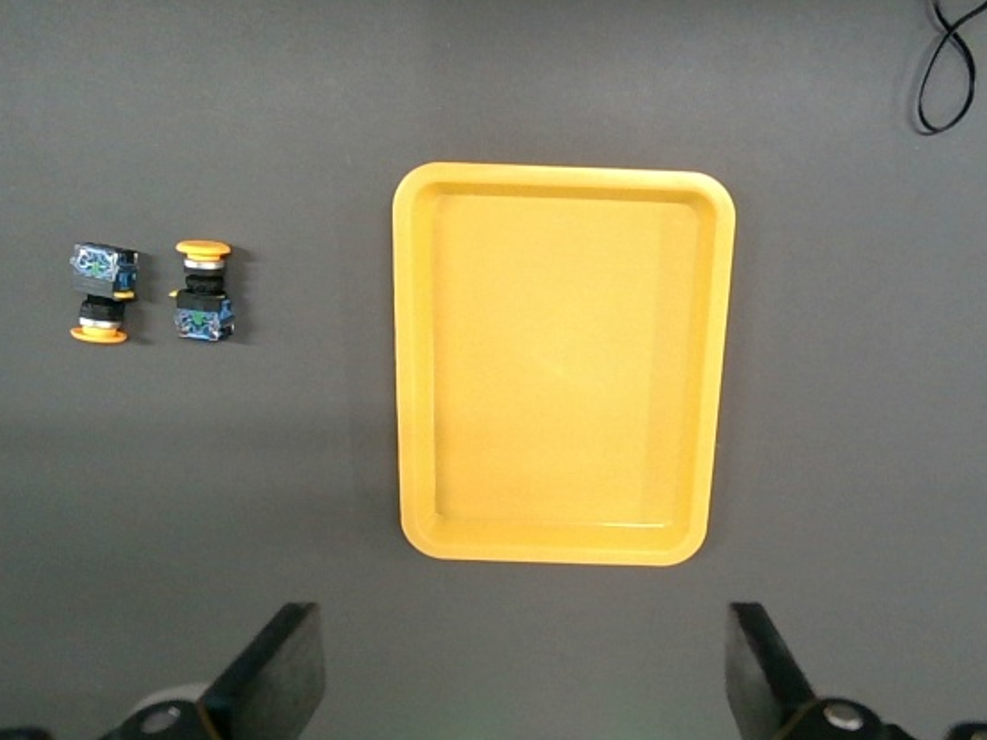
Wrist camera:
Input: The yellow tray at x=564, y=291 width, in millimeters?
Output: 264 mm
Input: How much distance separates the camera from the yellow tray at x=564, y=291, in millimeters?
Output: 576 mm
